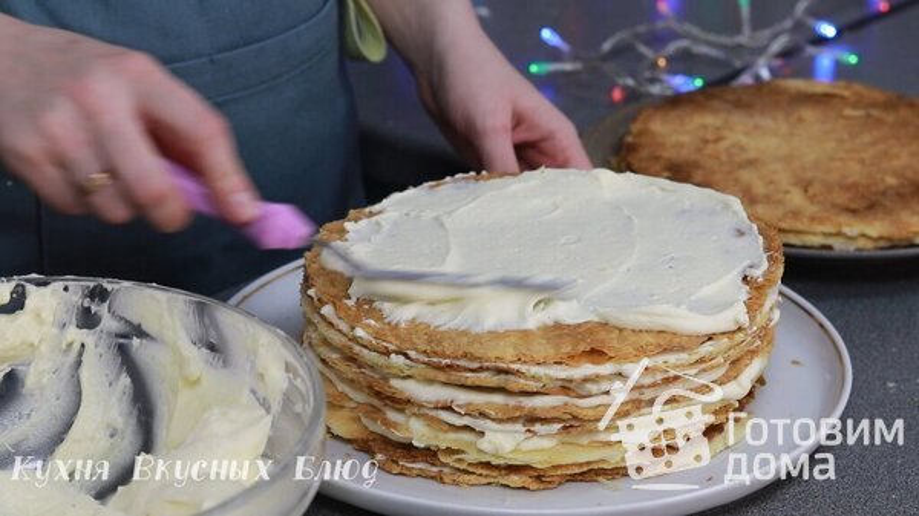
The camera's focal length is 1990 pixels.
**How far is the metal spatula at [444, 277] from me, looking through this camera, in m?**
0.974

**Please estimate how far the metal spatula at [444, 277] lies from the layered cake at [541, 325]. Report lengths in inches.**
2.3

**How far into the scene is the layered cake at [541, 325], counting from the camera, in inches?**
37.3

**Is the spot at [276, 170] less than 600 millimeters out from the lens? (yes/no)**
no

